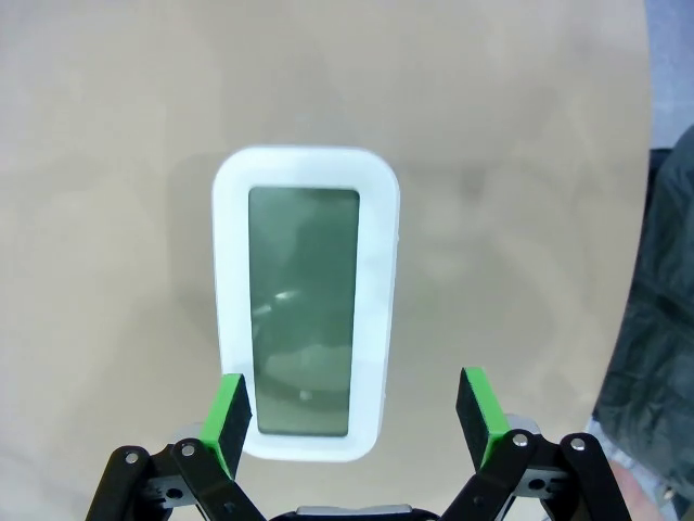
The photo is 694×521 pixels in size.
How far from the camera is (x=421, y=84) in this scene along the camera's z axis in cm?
17.3

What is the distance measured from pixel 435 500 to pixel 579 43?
307 mm

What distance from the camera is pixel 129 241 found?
7.40 inches

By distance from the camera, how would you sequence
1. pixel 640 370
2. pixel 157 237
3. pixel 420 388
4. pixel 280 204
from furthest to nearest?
1. pixel 640 370
2. pixel 420 388
3. pixel 157 237
4. pixel 280 204

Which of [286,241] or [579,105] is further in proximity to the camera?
[579,105]

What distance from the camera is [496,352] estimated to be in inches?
8.34

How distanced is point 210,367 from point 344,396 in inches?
3.49

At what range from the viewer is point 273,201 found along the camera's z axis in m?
0.140

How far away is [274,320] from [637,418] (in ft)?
1.120

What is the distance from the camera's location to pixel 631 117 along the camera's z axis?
17.8 centimetres

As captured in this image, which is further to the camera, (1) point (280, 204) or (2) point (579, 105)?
(2) point (579, 105)

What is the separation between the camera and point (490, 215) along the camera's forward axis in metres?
0.191

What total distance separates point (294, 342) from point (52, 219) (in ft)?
0.536

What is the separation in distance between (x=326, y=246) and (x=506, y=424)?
8.7cm

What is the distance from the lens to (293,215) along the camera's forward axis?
0.142m

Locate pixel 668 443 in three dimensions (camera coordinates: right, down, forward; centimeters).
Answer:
(26.2, 14.3, 22.1)

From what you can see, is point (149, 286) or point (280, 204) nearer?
point (280, 204)

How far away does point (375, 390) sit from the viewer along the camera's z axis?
6.36 inches

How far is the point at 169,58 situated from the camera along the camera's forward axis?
164mm

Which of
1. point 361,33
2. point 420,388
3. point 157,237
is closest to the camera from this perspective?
point 361,33

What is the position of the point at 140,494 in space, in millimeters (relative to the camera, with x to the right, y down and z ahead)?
(-54, 58, 80)

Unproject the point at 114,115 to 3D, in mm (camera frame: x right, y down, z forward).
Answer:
(-122, -80, 170)

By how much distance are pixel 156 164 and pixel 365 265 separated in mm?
120
